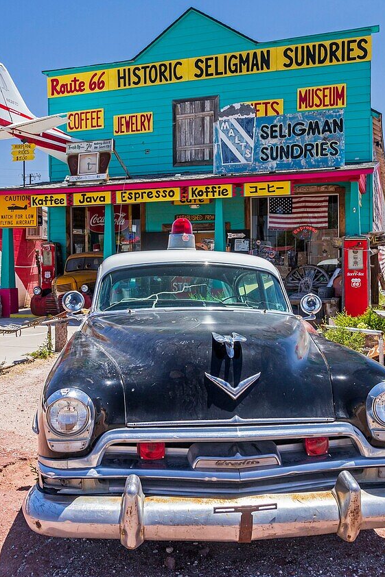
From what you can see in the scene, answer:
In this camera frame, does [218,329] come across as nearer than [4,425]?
Yes

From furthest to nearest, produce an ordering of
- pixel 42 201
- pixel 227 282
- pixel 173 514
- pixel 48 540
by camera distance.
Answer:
pixel 42 201 > pixel 227 282 > pixel 48 540 > pixel 173 514

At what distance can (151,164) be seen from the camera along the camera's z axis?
594 inches

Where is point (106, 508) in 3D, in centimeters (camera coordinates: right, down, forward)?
(-39, 101, 257)

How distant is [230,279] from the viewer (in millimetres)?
4498

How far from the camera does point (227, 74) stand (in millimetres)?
14207

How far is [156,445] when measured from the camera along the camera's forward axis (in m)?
2.77

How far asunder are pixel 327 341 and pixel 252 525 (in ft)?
5.48

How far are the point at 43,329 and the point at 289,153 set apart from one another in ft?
22.6

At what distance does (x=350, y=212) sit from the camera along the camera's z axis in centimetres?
1194

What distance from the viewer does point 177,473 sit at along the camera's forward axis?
266cm

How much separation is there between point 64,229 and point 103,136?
295 cm

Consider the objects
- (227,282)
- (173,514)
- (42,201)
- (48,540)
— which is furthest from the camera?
(42,201)

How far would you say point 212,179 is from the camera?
40.3ft

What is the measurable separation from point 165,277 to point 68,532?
7.28ft

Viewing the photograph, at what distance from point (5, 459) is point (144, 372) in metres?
2.31

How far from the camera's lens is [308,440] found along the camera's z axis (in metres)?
2.83

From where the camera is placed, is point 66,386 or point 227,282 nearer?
point 66,386

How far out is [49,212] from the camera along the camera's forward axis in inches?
639

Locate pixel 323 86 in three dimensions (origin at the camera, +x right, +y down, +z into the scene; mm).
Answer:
(3289, -5087, 13398)

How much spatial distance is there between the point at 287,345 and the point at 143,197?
32.9 ft

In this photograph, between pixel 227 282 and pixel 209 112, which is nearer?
pixel 227 282

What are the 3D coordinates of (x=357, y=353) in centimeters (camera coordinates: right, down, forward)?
(106, 41, 354)
